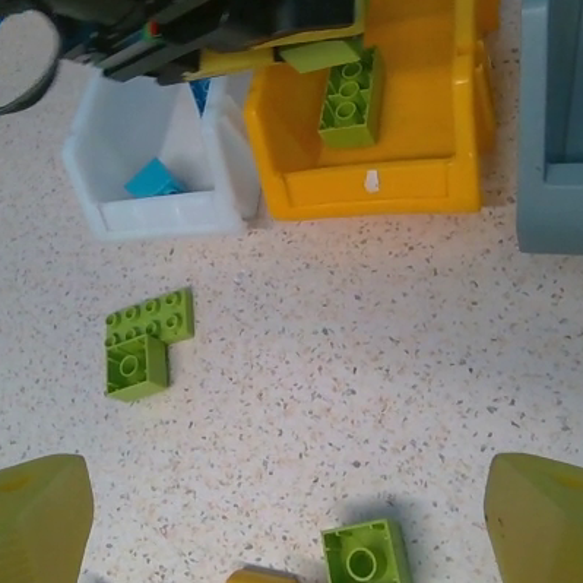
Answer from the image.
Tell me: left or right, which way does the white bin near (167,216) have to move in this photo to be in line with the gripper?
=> right
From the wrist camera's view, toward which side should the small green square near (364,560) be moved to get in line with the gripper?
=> left
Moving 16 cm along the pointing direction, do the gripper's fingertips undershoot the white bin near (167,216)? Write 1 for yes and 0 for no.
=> 1
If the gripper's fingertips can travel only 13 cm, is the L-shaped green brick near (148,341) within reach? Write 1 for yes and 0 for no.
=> 0
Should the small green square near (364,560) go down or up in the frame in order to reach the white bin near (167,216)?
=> up
